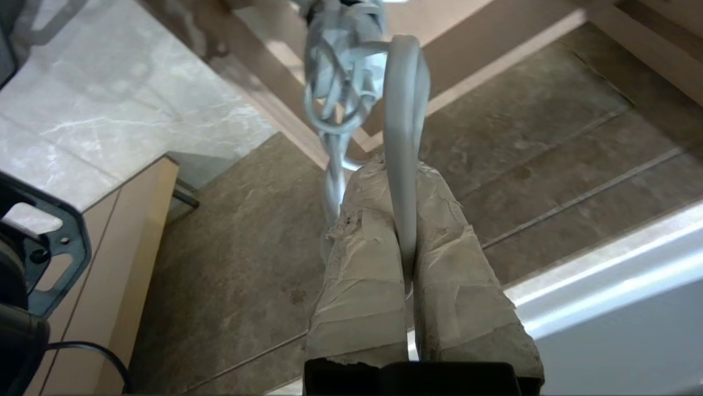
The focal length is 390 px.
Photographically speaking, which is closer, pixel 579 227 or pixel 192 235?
pixel 579 227

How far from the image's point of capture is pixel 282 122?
0.398 m

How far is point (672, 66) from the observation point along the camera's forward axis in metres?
0.413

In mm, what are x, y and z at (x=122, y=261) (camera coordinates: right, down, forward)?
(-443, 122, 772)

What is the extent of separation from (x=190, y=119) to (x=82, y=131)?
0.236 metres

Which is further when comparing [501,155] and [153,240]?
[153,240]

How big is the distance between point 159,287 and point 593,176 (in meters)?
0.874

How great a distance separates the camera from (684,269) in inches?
16.12

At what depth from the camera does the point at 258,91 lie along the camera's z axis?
0.376 metres

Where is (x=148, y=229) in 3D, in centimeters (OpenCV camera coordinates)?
(-41.6, 6.4, 81.8)

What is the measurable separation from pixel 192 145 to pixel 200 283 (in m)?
0.336

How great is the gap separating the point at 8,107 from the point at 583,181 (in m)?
1.064

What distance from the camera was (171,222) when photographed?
1.032 m

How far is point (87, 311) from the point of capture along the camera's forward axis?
29.05 inches

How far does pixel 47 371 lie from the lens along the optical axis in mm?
676

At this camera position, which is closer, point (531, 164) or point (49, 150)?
point (531, 164)

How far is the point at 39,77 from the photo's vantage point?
0.788 meters
